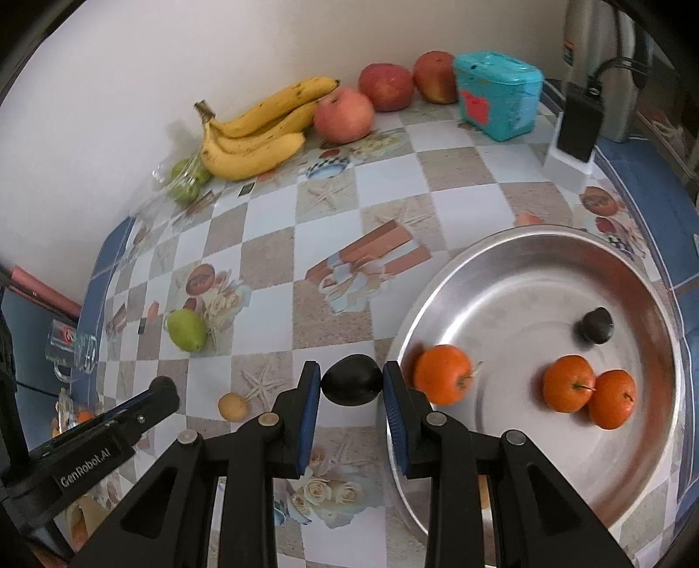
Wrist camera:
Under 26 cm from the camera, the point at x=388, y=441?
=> Yes
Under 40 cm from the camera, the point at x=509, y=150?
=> Yes
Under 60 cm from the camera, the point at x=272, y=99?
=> Yes
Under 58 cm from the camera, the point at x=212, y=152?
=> Yes
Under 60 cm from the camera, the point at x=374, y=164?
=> Yes
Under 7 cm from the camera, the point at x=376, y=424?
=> No
